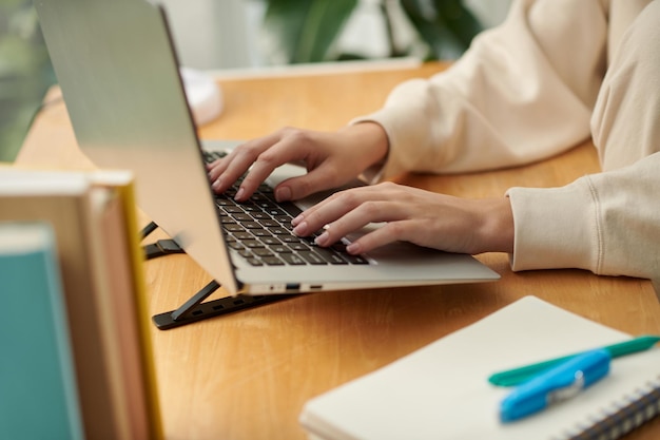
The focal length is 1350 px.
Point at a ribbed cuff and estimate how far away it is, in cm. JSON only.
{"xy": [556, 227], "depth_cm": 119.9}
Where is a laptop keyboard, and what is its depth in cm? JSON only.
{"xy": [271, 230], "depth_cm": 118.9}
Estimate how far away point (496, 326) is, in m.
1.075
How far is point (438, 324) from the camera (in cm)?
114.2
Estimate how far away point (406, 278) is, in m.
1.123
